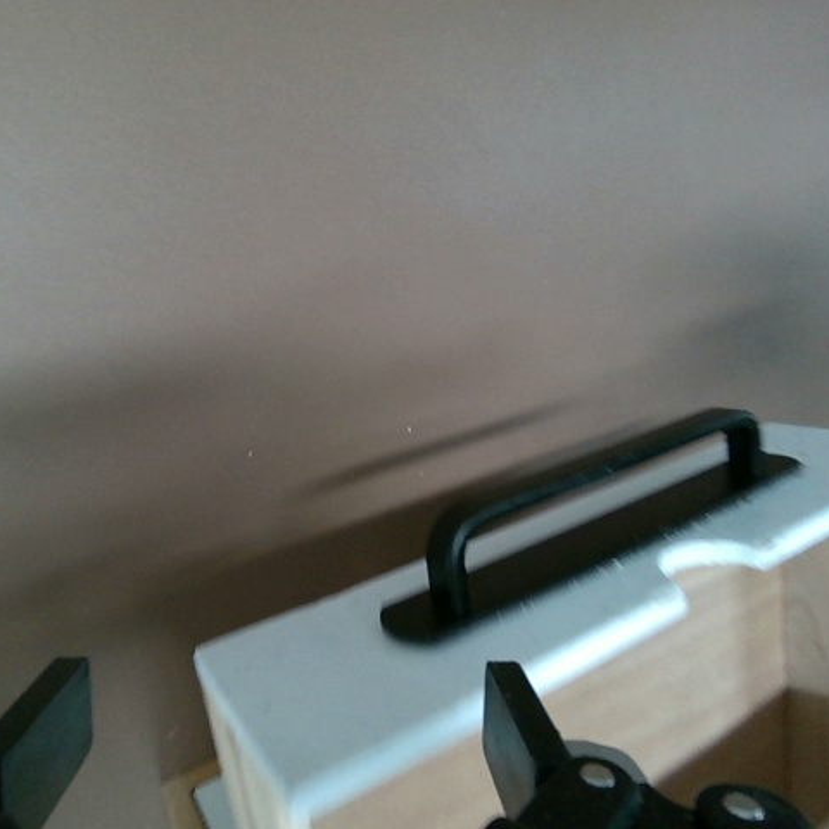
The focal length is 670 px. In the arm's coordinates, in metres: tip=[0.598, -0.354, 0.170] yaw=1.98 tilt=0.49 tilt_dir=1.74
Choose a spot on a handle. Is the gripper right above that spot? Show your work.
Handle: at (586, 508)
Going straight down, the gripper lands at: (140, 490)
Gap right in the image ≈ 0.159 m
Gap up in the image ≈ 0.000 m
Image right, in the arm's axes = (cos(yaw), sin(yaw)) = (cos(1.98), sin(1.98)) = (-0.398, 0.917)
Image up, in the arm's axes = (-sin(yaw), cos(yaw)) = (-0.917, -0.398)
Move = gap right * image right + gap up * image up = 0.159 * (-0.398, 0.917) + 0.000 * (-0.917, -0.398) = (-0.063, 0.146) m
Goal = tip + move = (0.598, -0.354) + (-0.063, 0.146) = (0.535, -0.208) m
Length of the move = sqrt((-0.063)^2 + 0.146^2) = 0.159 m
Lined up (within 0.02 m)? 0.159 >= 0.02, so no
